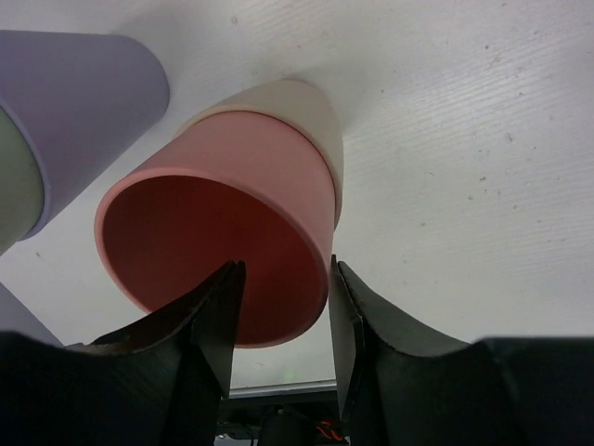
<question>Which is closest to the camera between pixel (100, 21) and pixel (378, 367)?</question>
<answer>Pixel (378, 367).</answer>
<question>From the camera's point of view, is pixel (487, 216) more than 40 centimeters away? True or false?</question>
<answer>False.</answer>
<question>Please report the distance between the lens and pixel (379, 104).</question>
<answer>Approx. 22.5 centimeters.</answer>
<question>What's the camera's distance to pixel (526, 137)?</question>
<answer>Approx. 22.0 centimeters.</answer>
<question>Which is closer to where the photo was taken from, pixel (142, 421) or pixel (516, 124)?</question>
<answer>Pixel (142, 421).</answer>
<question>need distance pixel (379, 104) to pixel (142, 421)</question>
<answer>Approx. 21.0 centimeters.</answer>
